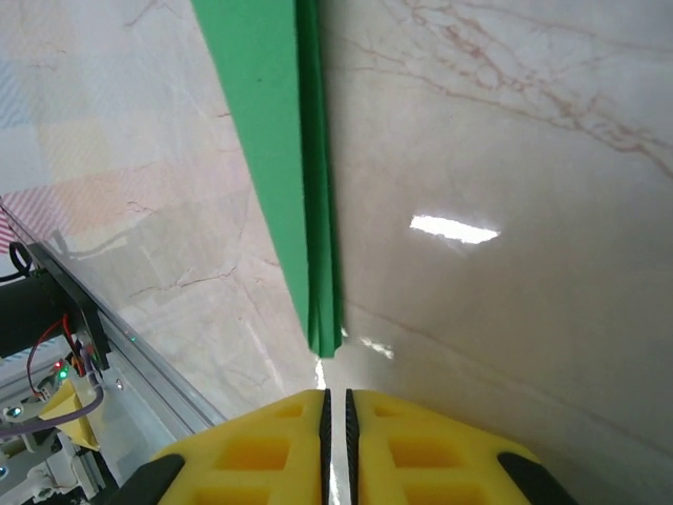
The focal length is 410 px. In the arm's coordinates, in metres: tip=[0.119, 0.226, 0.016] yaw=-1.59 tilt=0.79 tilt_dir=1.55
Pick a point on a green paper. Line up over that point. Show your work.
Green paper: pixel (263, 42)
Spot straight below the gripper: (368, 385)
Error right in the image ≈ -0.022 m
Error up in the image ≈ 0.075 m
Image right, in the arm's axes = (cos(yaw), sin(yaw)) = (cos(-1.59), sin(-1.59)) = (-0.019, -1.000)
Image up, in the arm's axes = (-sin(yaw), cos(yaw)) = (1.000, -0.019)
Move = error right × image right + error up × image up = -0.022 × (-0.019, -1.000) + 0.075 × (1.000, -0.019) = (0.075, 0.021) m
Target = tip + move = (0.119, 0.226) + (0.075, 0.021) = (0.194, 0.247) m
Distance to move = √(0.075² + 0.021²) = 0.078 m
Lined up to begin with (within 0.02 m)? 0.078 ≥ 0.02, so no
